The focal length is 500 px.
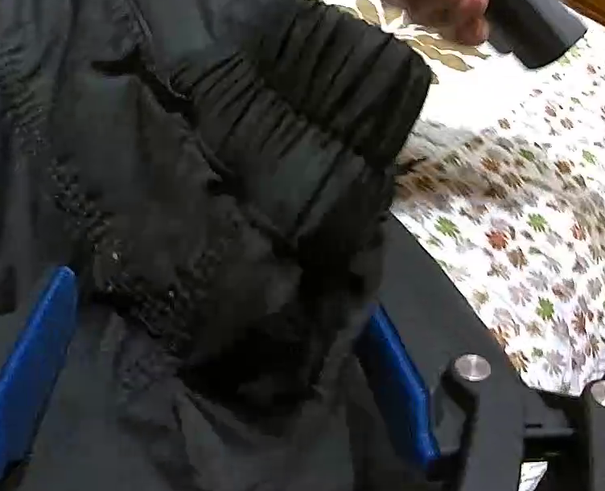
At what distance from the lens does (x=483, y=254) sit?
22.0cm

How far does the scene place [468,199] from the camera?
0.798 ft

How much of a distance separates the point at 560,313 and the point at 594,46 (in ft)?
1.162

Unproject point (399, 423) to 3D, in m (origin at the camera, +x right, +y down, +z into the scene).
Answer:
(0.017, 0.031, 0.080)

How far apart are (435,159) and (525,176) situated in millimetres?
57

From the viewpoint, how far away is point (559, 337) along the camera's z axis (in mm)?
198

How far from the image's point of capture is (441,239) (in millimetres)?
223

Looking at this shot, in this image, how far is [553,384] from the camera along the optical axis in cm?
18.4

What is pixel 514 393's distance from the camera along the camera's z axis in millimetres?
76

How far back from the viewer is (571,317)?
0.674 ft

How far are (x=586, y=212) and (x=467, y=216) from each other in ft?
0.276

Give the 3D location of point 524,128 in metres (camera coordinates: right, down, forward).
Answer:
(0.145, -0.067, 0.288)

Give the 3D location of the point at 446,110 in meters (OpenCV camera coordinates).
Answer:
(0.089, -0.078, 0.283)

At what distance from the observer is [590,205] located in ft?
0.837

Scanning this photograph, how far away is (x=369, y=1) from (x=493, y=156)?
0.678 ft

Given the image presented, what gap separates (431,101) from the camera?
288 mm

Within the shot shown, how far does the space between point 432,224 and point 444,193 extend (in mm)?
25
